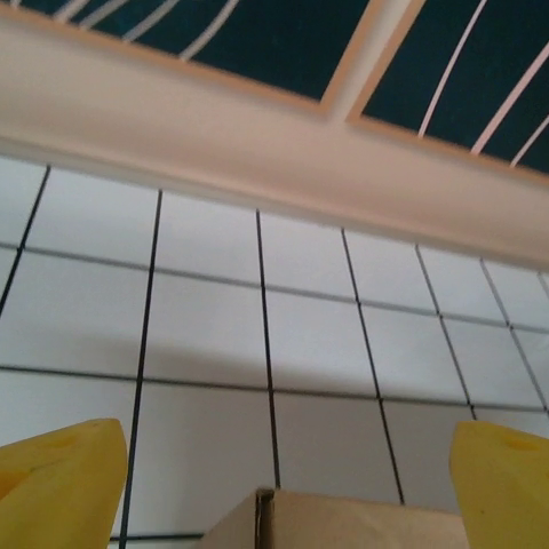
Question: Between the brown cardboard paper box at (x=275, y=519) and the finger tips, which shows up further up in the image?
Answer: The finger tips

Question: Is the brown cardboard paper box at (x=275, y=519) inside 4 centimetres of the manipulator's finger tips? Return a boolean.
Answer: False

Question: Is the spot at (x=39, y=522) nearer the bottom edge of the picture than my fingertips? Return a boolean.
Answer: True

